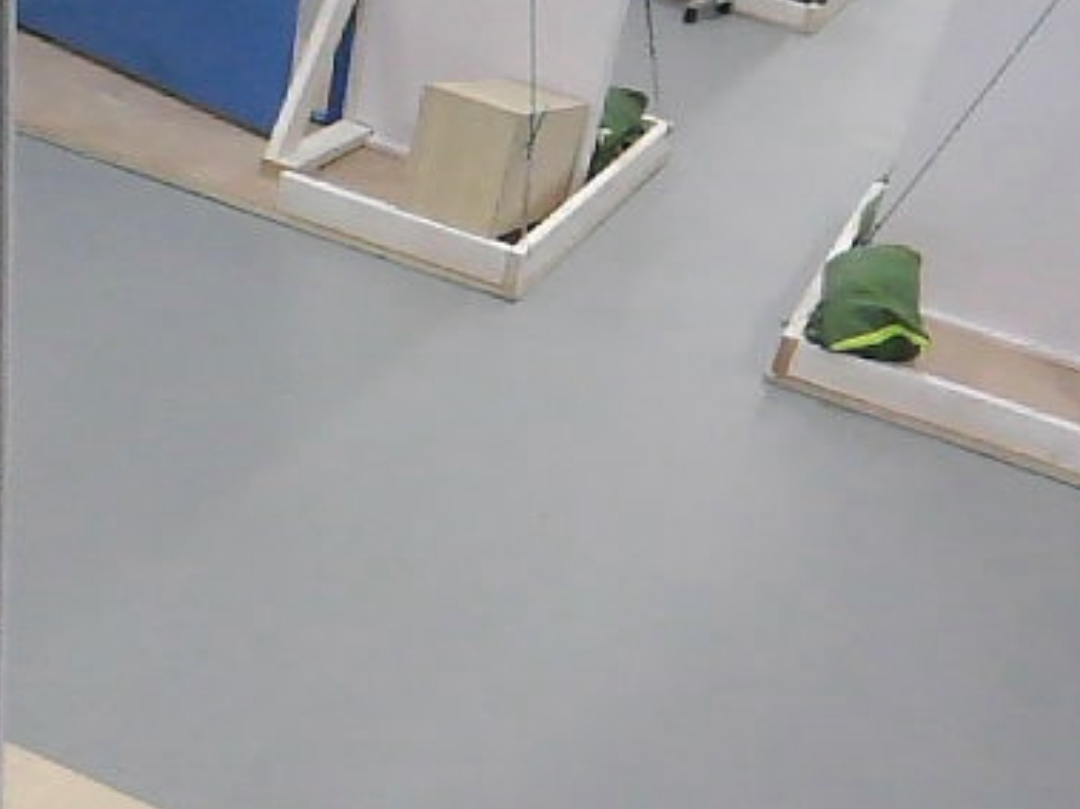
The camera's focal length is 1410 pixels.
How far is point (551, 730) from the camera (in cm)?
171.1
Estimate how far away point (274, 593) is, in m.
1.82
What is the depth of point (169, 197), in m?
2.86
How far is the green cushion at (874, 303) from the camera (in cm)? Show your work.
Physical size ≈ 19.8 cm
Edge pixels: (819, 303), (918, 303)
Size in the image = 918 - 819 = 99 px
Depth = focal length · physical size / size in the image = 1410 · 19.8 / 99 = 282.0 cm
